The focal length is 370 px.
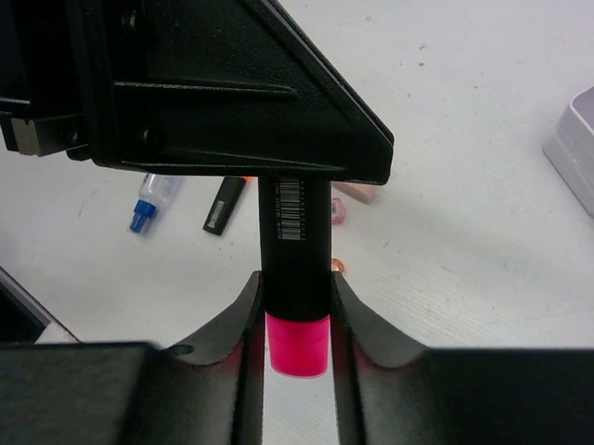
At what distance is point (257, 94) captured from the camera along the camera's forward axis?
101 mm

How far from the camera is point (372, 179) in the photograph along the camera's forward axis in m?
0.110

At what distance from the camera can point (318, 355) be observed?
154 millimetres

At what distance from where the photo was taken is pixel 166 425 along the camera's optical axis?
0.144ft

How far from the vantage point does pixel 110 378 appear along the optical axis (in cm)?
3.3

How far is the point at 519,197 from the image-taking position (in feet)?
1.180

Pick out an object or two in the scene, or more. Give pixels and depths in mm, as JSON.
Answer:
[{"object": "pink cap", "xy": [297, 348], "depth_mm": 149}]

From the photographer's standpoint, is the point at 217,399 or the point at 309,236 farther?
the point at 309,236

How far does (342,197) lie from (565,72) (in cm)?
27.9

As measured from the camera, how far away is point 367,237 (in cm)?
38.2

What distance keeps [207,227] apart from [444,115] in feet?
0.975

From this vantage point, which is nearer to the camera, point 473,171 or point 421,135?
point 473,171

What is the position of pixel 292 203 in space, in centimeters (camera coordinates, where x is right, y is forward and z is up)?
(-0.4, 12.5, 0.8)

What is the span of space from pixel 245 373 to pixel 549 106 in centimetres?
44.2

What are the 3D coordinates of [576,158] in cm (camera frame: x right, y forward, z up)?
(24.5, 32.4, 6.2)

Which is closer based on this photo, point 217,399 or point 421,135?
point 217,399

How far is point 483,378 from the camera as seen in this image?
0.032 meters

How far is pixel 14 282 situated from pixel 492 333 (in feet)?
1.862
